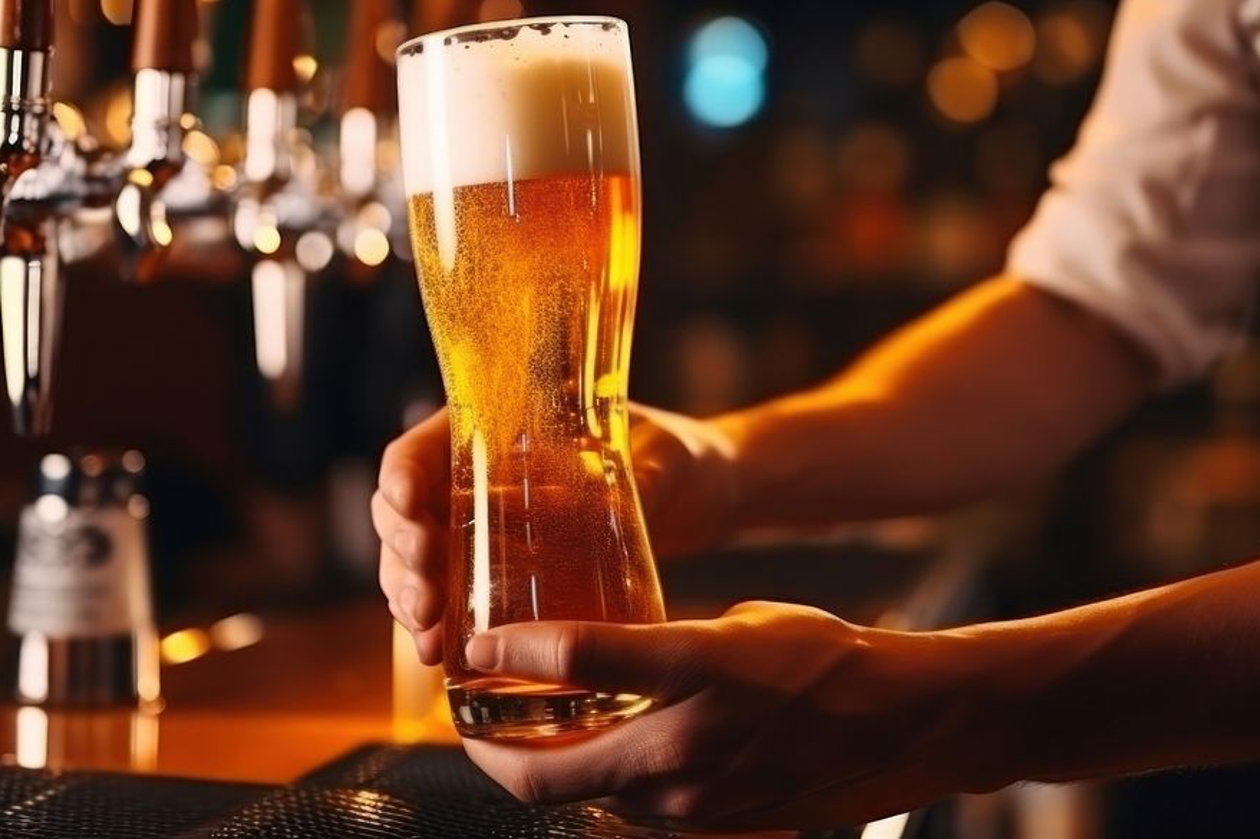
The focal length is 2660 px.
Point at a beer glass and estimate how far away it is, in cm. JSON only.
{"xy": [530, 343], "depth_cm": 85.4}
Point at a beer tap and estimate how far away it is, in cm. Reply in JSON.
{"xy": [273, 152], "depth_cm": 117.2}
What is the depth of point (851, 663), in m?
0.790
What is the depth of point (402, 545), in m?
0.860
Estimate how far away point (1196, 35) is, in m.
1.193
